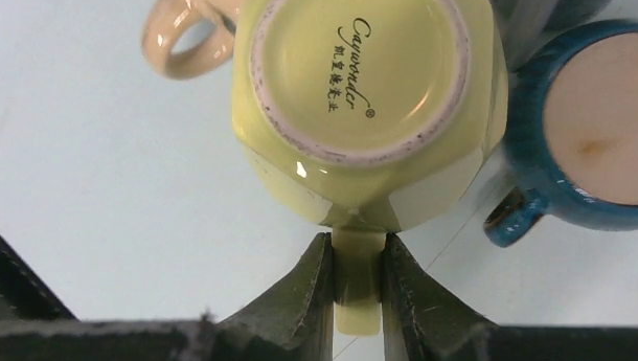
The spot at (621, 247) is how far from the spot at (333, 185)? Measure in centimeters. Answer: 19 cm.
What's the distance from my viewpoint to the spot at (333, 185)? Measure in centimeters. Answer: 9 cm.
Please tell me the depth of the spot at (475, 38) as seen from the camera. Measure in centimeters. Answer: 9 cm.
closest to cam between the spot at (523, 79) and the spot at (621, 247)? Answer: The spot at (523, 79).
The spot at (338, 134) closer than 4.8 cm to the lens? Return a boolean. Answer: False
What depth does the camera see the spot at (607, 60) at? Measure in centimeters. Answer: 15 cm.
